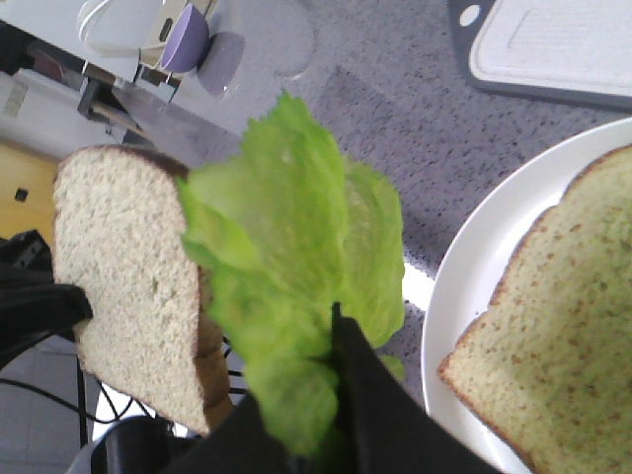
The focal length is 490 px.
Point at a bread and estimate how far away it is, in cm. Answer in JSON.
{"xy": [150, 343], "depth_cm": 25.2}
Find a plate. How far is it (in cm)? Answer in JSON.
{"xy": [477, 257], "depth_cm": 26.0}
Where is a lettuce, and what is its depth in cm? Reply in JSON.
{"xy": [294, 224], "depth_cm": 9.9}
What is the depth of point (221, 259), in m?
0.091
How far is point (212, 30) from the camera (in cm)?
95.2
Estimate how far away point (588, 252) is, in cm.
19.5
